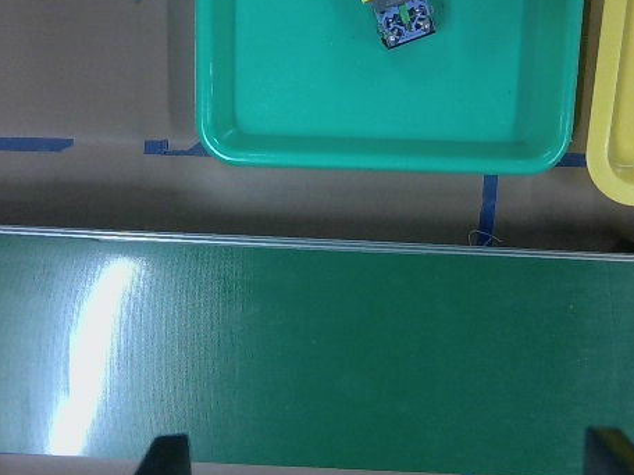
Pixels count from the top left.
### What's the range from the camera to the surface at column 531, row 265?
about 39.7 cm

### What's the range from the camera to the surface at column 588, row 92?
about 43.6 cm

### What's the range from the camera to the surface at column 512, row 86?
about 44.2 cm

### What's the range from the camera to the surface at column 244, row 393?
about 42.5 cm

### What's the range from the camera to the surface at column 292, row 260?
about 40.5 cm

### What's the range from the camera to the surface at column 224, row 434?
about 43.1 cm

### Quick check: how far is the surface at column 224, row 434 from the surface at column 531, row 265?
about 22.5 cm

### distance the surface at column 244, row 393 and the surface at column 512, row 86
about 27.6 cm

